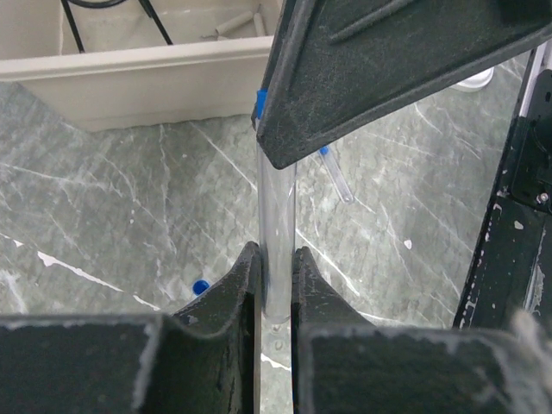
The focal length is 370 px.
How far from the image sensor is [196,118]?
0.442 m

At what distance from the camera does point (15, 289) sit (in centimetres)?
39.1

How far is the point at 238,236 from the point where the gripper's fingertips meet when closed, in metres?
0.264

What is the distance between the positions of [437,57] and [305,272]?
6.9 centimetres

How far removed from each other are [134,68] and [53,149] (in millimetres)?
191

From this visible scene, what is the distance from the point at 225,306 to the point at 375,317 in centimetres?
33.2

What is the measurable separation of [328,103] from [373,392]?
3.20 inches

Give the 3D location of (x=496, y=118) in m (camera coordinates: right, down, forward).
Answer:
(0.282, -0.113, 0.457)

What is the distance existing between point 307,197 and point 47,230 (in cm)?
28.2

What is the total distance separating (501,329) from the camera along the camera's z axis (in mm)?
378

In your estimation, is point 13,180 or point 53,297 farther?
point 13,180

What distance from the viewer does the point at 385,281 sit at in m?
0.395

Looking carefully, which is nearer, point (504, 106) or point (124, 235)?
point (124, 235)

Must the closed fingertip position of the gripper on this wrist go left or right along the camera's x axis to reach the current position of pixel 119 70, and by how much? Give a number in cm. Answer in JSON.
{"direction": "left", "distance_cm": 13.2}

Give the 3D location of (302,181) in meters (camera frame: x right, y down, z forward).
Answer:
(0.031, -0.029, 0.429)

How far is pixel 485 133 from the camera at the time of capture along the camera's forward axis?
1.478 feet

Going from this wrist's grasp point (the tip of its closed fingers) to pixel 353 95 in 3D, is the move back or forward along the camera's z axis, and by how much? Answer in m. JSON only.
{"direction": "back", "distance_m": 0.051}

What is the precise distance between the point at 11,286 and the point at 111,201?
0.127 metres

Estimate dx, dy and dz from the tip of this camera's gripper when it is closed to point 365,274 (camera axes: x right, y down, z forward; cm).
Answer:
(9.4, 5.5, 24.8)

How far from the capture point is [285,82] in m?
0.097

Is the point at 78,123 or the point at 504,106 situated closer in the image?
the point at 78,123

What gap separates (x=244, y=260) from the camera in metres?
0.122

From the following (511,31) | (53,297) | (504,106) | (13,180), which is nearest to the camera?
(511,31)

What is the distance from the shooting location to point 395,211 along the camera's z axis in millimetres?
419

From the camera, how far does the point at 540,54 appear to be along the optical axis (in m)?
0.489

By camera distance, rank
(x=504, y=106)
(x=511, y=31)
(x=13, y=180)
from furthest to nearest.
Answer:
(x=504, y=106), (x=13, y=180), (x=511, y=31)

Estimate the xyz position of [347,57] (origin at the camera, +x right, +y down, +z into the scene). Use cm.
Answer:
(1.8, -3.8, 9.4)
